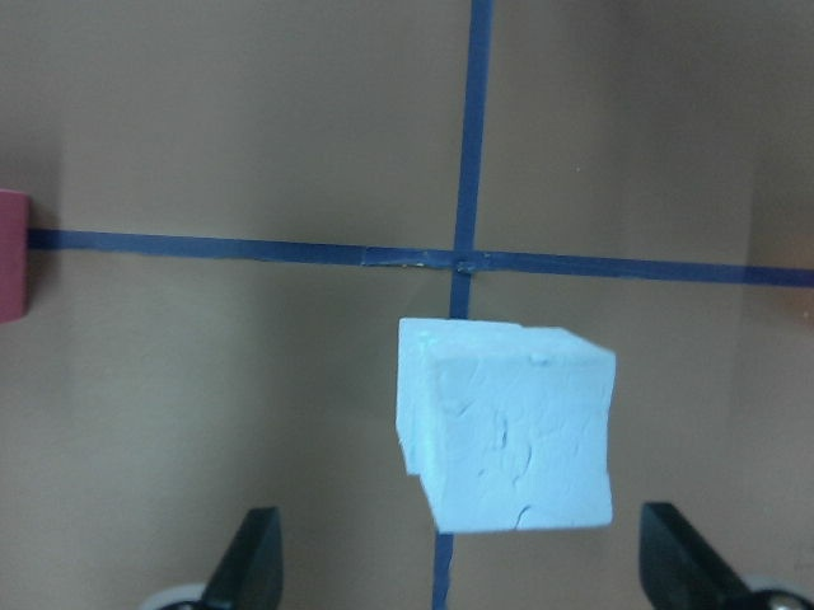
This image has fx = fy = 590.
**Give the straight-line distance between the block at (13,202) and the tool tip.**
about 0.268 m

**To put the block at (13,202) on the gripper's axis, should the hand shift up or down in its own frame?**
up

